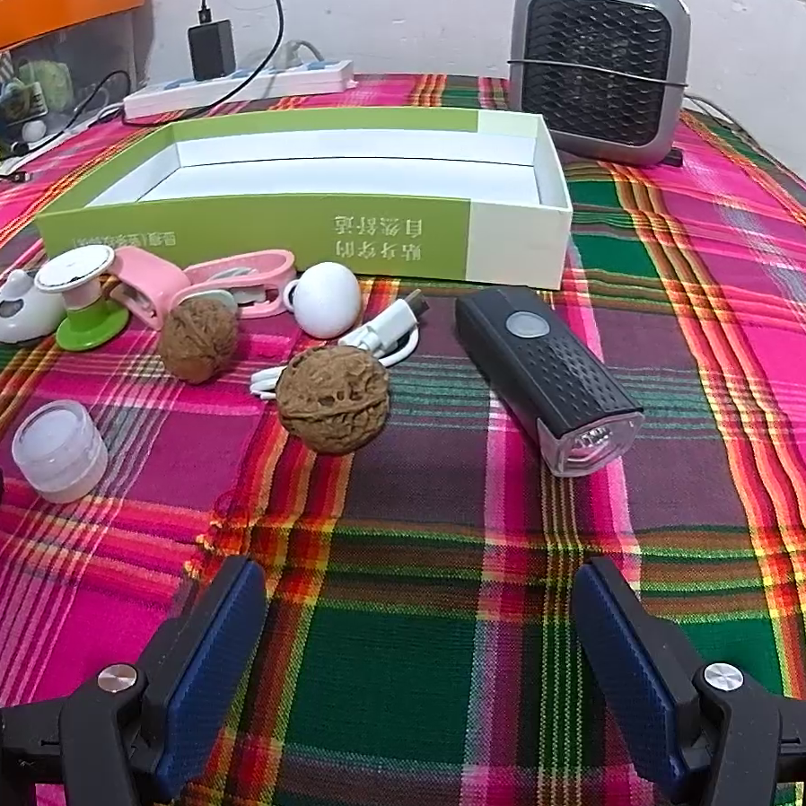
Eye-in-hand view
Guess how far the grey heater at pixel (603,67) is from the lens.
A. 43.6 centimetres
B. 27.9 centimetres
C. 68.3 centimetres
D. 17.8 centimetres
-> B
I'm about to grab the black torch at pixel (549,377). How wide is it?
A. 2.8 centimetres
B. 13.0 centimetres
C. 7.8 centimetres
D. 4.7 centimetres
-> A
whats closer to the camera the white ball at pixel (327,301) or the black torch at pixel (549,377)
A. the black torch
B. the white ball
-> A
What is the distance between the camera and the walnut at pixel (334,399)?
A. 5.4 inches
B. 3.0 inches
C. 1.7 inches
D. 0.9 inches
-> A
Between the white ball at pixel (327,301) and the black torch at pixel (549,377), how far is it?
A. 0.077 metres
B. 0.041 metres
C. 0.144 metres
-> A
